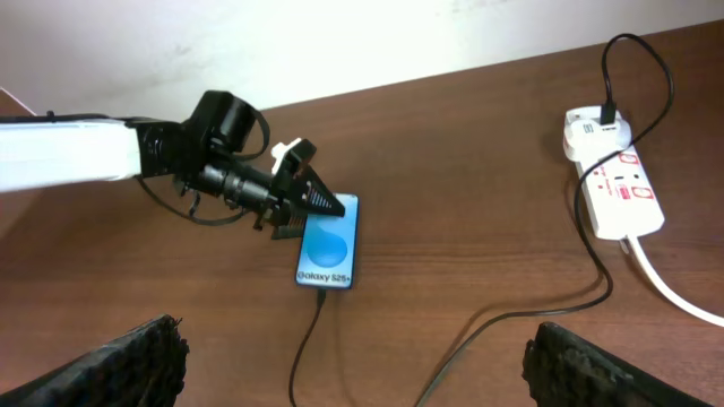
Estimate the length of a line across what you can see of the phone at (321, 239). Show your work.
Real size ~ 7.6 cm
Opposite edges: (302, 238), (356, 243)
Apparent size = sqrt((356 - 302)**2 + (243 - 238)**2) = 54 px
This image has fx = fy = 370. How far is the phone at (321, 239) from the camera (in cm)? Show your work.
Distance from the camera = focal length * real size / apparent size = 370 * 7.6 / 54 = 52.1 cm
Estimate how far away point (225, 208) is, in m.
0.663
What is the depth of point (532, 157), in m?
0.525
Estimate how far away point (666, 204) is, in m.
0.422
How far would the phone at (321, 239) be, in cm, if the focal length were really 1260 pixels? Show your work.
Distance from the camera = focal length * real size / apparent size = 1260 * 7.6 / 54 = 177.3 cm
